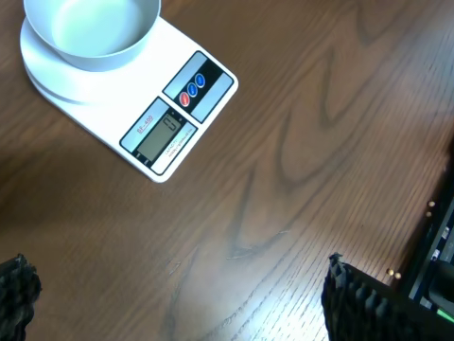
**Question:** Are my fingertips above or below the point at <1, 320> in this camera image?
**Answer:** above

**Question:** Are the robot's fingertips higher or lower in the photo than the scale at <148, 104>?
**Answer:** lower

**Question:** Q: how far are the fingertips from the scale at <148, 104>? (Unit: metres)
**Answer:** 0.254 m

